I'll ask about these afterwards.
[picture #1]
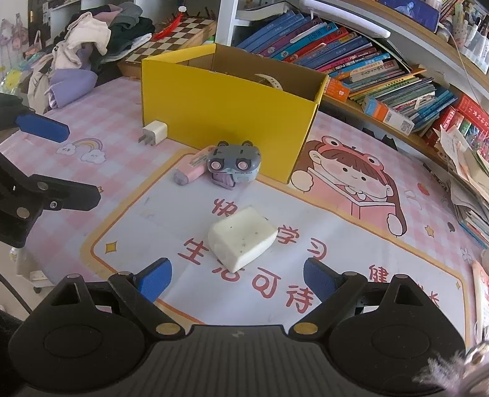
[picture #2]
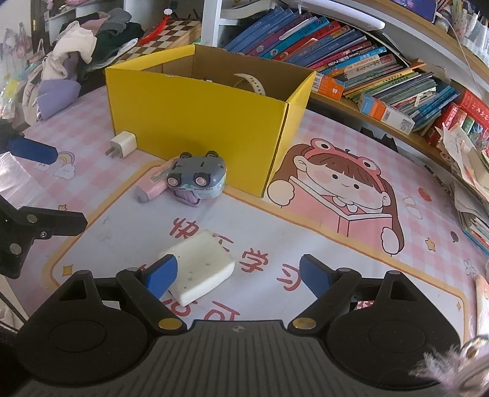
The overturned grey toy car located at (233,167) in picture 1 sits 26 cm from the camera.
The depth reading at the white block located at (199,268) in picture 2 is 17 cm.
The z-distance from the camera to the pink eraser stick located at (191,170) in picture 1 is 27 cm.
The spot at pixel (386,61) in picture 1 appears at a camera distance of 46 cm.
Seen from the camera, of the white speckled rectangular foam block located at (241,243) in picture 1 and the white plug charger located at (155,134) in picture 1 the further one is the white plug charger.
